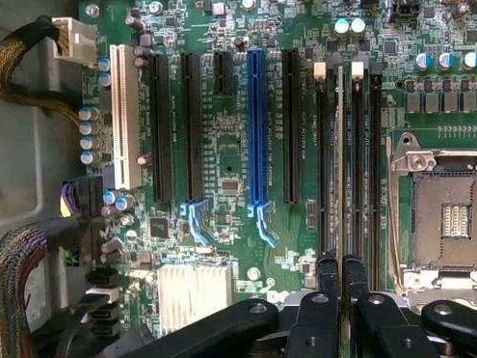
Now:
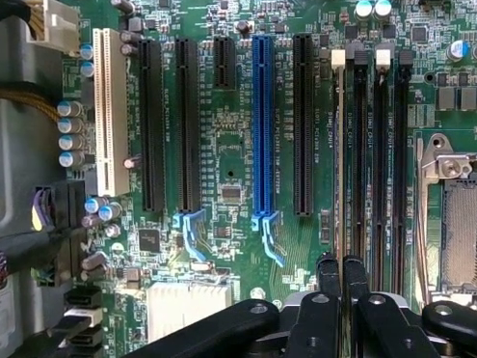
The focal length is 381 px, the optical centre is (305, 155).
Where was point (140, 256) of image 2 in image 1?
[151, 241]
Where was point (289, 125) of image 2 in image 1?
[279, 127]
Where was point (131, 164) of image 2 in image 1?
[143, 161]
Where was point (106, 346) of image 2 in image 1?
[122, 321]
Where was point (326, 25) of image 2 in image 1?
[310, 40]
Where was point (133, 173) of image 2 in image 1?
[144, 169]
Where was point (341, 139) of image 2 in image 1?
[324, 138]
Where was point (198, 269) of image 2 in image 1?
[201, 252]
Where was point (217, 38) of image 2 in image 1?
[216, 51]
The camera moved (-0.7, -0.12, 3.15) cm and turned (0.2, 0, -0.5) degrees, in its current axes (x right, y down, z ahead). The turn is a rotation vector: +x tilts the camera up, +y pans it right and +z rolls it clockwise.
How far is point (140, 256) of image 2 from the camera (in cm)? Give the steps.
Same point in image 1: (151, 241)
Lens distortion: small
Without the rotation = (151, 241) rotated by (-0.2, 0, 0.5) degrees = (150, 241)
Parallax in y = 241 − 256 = -15 px
Pixels from centre = 241 − 155 = 86 px
Depth = (focal length × move down − pixels from centre × move ahead) ÷ parallax = (381 × (-0.12) − 86 × 3.15) ÷ (-15) = (-45.72 − 270.9) ÷ (-15) = -316.62 ÷ (-15) = 21.1 cm
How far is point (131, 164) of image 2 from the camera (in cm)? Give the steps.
Same point in image 1: (143, 161)
Lens distortion: small
Without the rotation = (143, 161) rotated by (-0.2, 0, 0.5) degrees = (143, 161)
Parallax in x = 143 − 131 = 12 px
Pixels from centre = 143 − 305 = -162 px
Depth = (focal length × move right − pixels from centre × move ahead) ÷ parallax = (381 × (-0.7) − (-162) × 3.15) ÷ 12 = (-266.7 − (-510.3)) ÷ 12 = 243.6 ÷ 12 = 20.3 cm
